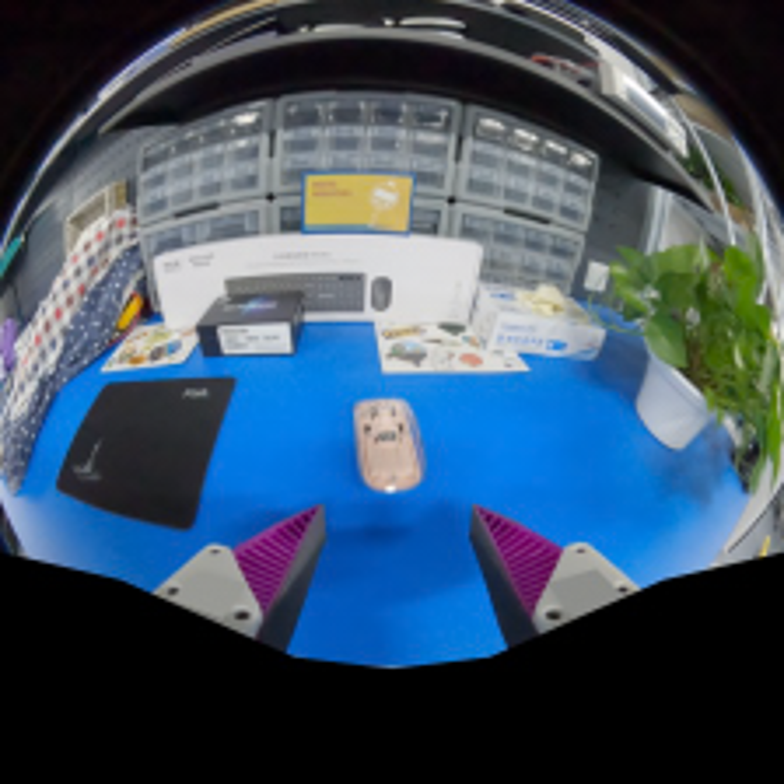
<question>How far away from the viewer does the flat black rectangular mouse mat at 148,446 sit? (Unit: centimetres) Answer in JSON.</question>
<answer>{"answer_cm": 24.8}</answer>
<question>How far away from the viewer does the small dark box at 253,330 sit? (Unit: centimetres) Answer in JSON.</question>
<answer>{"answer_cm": 36.6}</answer>
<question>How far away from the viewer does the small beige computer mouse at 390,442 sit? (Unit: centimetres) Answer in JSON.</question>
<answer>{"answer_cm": 27.2}</answer>
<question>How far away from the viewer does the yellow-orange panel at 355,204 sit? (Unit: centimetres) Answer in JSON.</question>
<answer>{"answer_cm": 35.8}</answer>
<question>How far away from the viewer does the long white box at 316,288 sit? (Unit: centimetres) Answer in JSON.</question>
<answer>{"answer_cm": 43.2}</answer>
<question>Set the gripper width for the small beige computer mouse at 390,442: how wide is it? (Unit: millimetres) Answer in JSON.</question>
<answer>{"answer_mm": 57}</answer>
